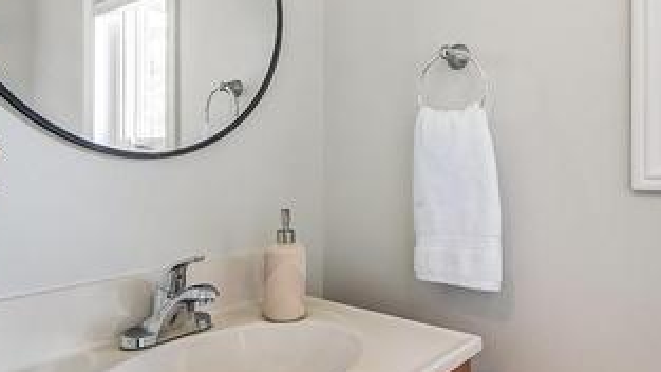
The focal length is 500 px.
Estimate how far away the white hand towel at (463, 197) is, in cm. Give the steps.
Opposite edges: (457, 108), (459, 287)
Real span ≈ 36.3 cm
Span in the image = √((459 − 457)² + (287 − 108)²) = 179 px
Distance from the camera = focal length × real span ÷ span in the image = 500 × 36.3 ÷ 179 = 101.4 cm
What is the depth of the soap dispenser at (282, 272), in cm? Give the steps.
Opposite edges: (284, 207), (284, 322)
Real span ≈ 22.9 cm
Span in the image = 322 − 207 = 115 px
Distance from the camera = focal length × real span ÷ span in the image = 500 × 22.9 ÷ 115 = 99.6 cm
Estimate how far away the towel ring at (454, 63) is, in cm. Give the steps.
Opposite edges: (417, 84), (489, 84)
Real span ≈ 15.3 cm
Span in the image = 489 − 417 = 72 px
Distance from the camera = focal length × real span ÷ span in the image = 500 × 15.3 ÷ 72 = 106.2 cm
